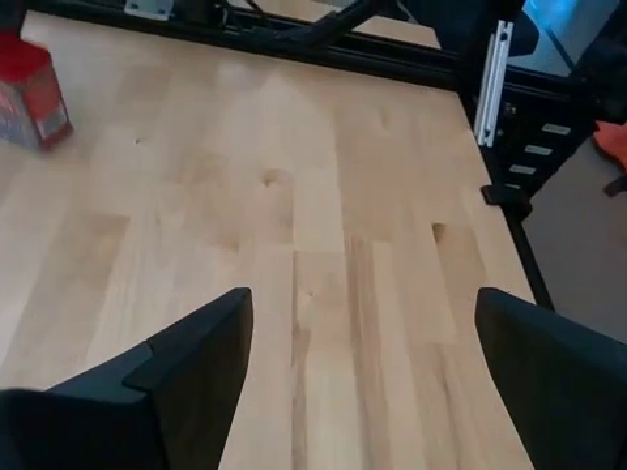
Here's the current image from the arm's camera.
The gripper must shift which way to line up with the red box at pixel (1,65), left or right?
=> left
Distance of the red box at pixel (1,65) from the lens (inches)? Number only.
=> 12.3
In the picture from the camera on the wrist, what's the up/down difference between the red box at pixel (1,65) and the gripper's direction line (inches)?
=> 2.8 up
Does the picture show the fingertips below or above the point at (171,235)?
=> below
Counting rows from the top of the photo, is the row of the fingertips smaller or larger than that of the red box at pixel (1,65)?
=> larger
